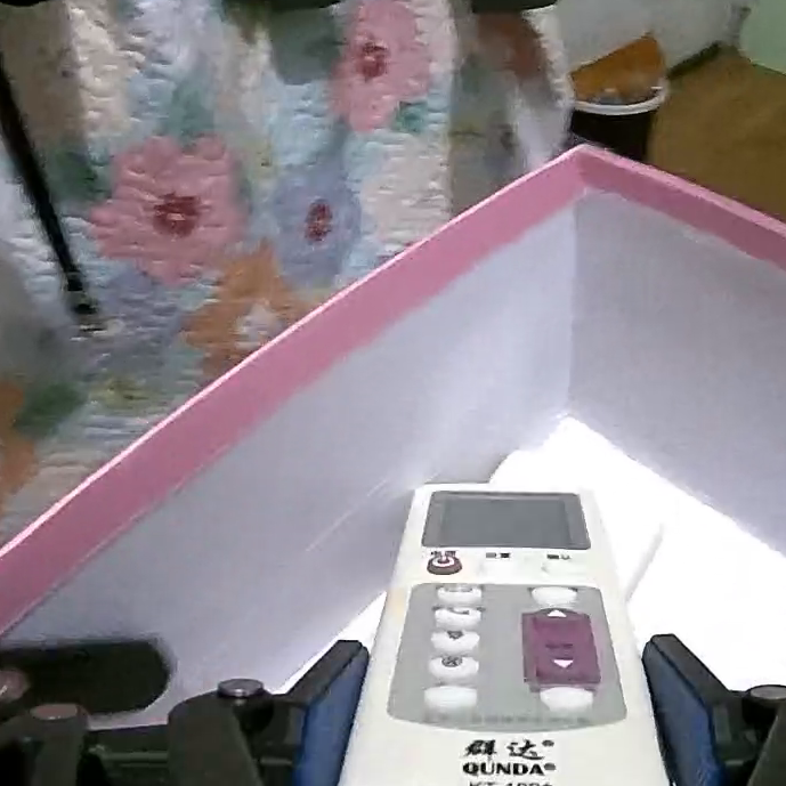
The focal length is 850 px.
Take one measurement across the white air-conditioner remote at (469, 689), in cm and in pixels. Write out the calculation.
Physical span ~ 4.2 cm
Opposite edges: (363, 689), (646, 689)
Apparent span = 646 - 363 = 283 px
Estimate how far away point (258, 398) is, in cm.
16.8
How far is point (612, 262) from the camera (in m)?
0.227
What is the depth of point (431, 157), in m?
0.971
